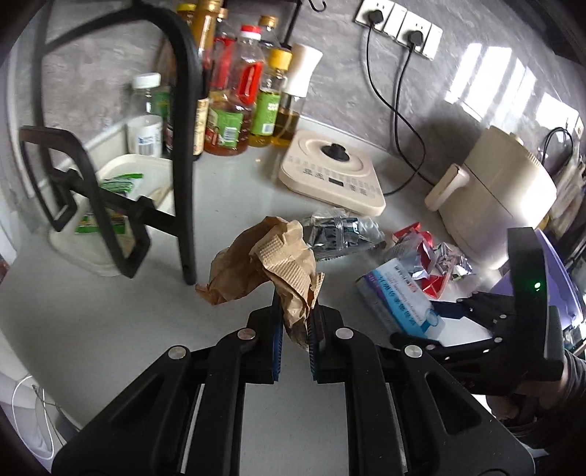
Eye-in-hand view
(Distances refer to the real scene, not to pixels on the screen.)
What's the straight distance from the spot at pixel (x=118, y=126) over to the spot at pixel (x=143, y=183)? Use a full sentence.
Answer:
The direct distance between the spot at pixel (x=118, y=126) and the spot at pixel (x=143, y=183) works out to 125mm.
how much further is the spot at pixel (x=258, y=110) than the spot at pixel (x=143, y=183) from the cam
Use a full sentence.
Answer:
In this image, the spot at pixel (x=258, y=110) is behind the spot at pixel (x=143, y=183) by roughly 124mm.
Please verify whether the lens is less than 60mm from the spot at pixel (x=448, y=349). Answer yes or no.
Answer:
No
Out of the spot at pixel (x=325, y=412) and the spot at pixel (x=144, y=138), which is closer in? Use a full sentence.
Answer:
Of the spot at pixel (x=325, y=412) and the spot at pixel (x=144, y=138), the camera is closer to the spot at pixel (x=325, y=412).
